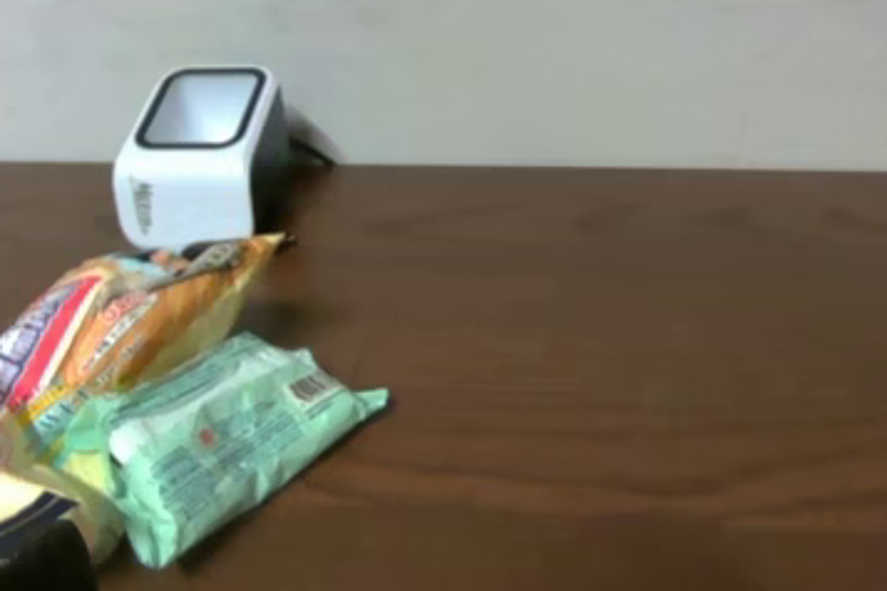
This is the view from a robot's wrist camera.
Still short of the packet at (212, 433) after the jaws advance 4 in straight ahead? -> yep
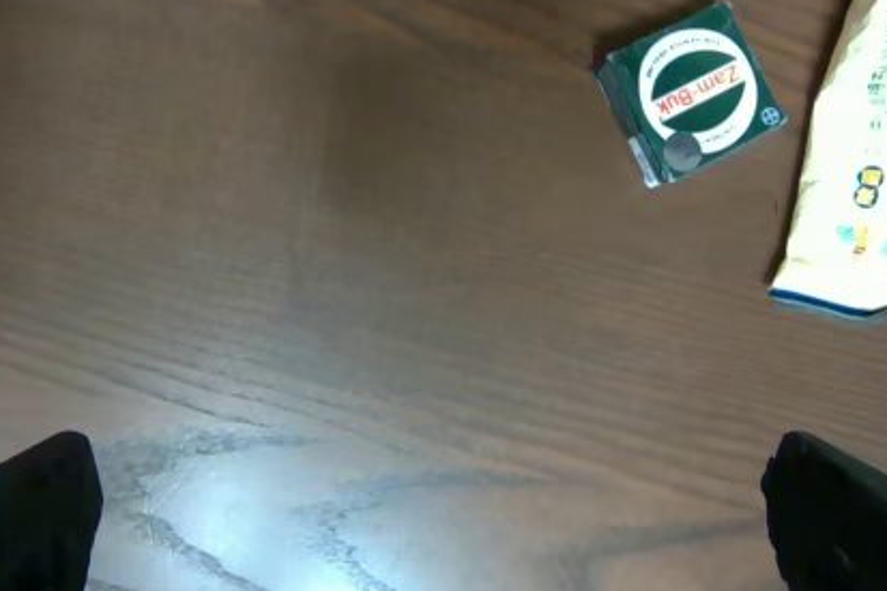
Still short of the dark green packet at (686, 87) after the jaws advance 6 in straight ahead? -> yep
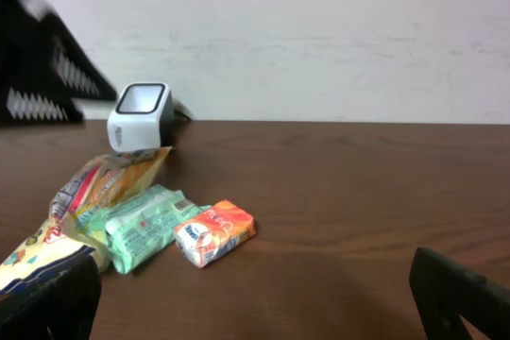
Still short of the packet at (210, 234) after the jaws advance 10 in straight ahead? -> nope
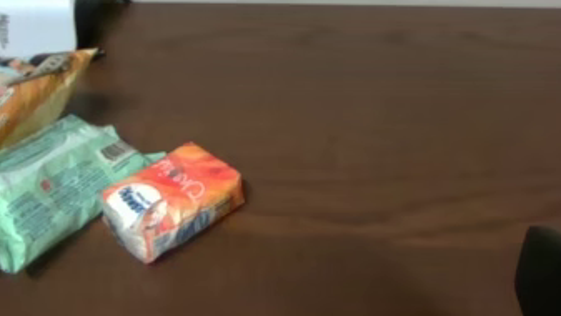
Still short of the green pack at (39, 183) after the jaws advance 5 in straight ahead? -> yep
